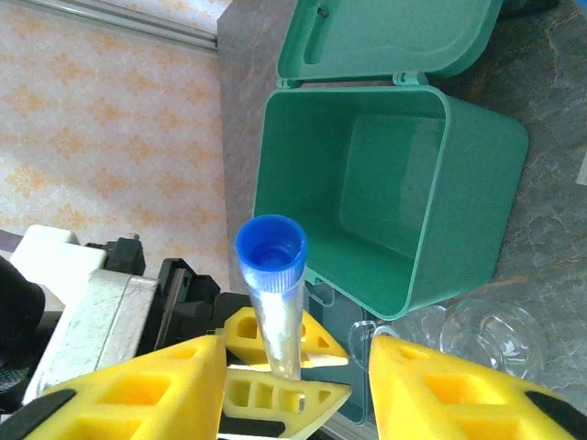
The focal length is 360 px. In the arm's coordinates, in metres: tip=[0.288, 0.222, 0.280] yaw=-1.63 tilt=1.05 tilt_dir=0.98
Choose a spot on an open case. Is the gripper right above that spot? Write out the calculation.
Open case: at (384, 192)
Where the gripper would land: right of the image
Error right in the image ≈ -0.203 m
Error up in the image ≈ 0.062 m
Image right, in the arm's axes = (cos(yaw), sin(yaw)) = (cos(-1.63), sin(-1.63)) = (-0.059, -0.998)
Image up, in the arm's axes = (-sin(yaw), cos(yaw)) = (0.998, -0.059)
Move = error right * image right + error up * image up = -0.203 * (-0.059, -0.998) + 0.062 * (0.998, -0.059) = (0.074, 0.199) m
New position = tip + move = (0.288, 0.222) + (0.074, 0.199) = (0.362, 0.421) m
Length of the move = sqrt(0.074^2 + 0.199^2) = 0.212 m
Lined up (within 0.02 m)? 0.212 >= 0.02, so no
